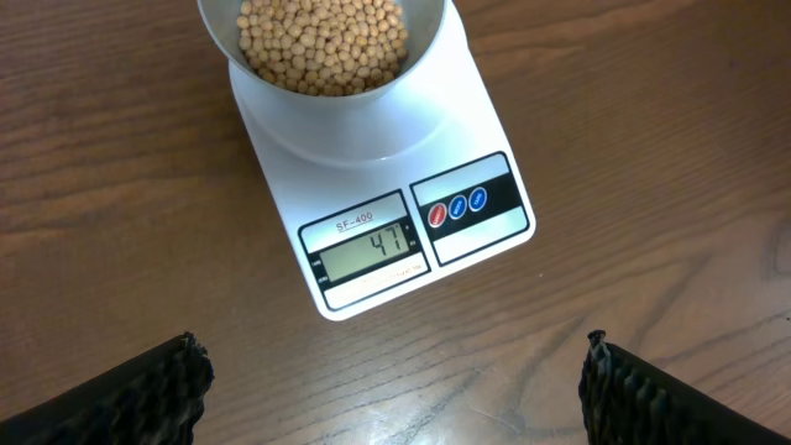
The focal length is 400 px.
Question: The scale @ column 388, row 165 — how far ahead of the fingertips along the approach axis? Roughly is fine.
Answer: about 168 mm

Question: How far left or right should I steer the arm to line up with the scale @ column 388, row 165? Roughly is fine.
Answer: left 6 mm

